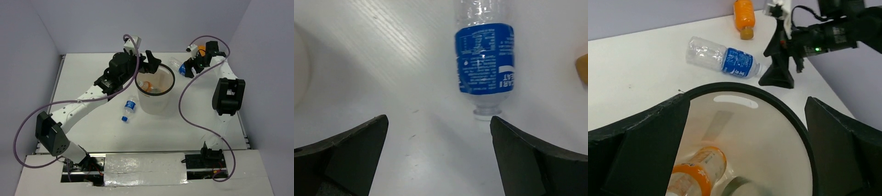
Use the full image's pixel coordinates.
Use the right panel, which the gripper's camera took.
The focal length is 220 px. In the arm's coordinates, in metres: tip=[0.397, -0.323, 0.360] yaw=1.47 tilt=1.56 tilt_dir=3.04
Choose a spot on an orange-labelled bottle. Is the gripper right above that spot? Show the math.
Orange-labelled bottle: at (697, 174)
Where the gripper would land: (698, 168)
Offset right in the image ≈ -0.001 m
Offset up in the image ≈ -0.007 m
Image right, in the arm's axes = (cos(yaw), sin(yaw)) = (cos(1.47), sin(1.47)) = (0.101, 0.995)
Image up, in the arm's axes = (-sin(yaw), cos(yaw)) = (-0.995, 0.101)
Move = offset right * image right + offset up * image up = -0.001 * (0.101, 0.995) + (-0.007) * (-0.995, 0.101) = (0.007, -0.002) m
New position = tip + move = (0.397, -0.323) + (0.007, -0.002) = (0.404, -0.325) m
Distance to move = sqrt(0.007^2 + (-0.002)^2) = 0.007 m
Lined up (within 0.02 m)? 0.007 < 0.02, so yes
